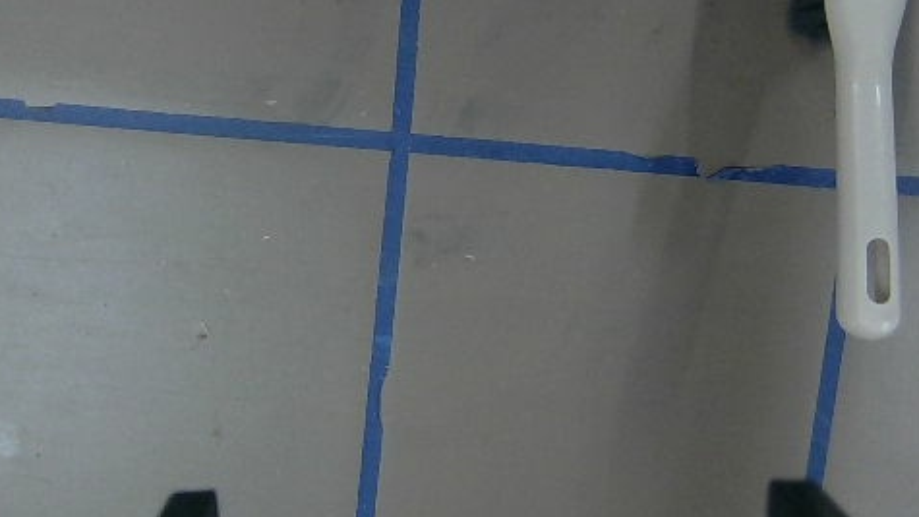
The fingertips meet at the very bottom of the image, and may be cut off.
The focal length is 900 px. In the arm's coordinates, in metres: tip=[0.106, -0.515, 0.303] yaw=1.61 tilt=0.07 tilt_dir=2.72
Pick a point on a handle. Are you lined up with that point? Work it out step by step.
Handle: at (869, 252)
Going straight down, the gripper lands at: (430, 270)
Offset right in the picture ≈ 0.185 m
Offset up in the picture ≈ 0.015 m
Picture right, in the arm's axes = (cos(yaw), sin(yaw)) = (cos(1.61), sin(1.61)) = (-0.039, 0.999)
Picture up, in the arm's axes = (-sin(yaw), cos(yaw)) = (-0.999, -0.039)
Move = offset right · picture right + offset up · picture up = 0.185 · (-0.039, 0.999) + 0.015 · (-0.999, -0.039) = (-0.022, 0.184) m
Goal = tip + move = (0.106, -0.515) + (-0.022, 0.184) = (0.084, -0.331) m
Distance to move = √((-0.022)² + 0.184²) = 0.185 m
Lined up (within 0.02 m)? 0.185 ≥ 0.02, so no
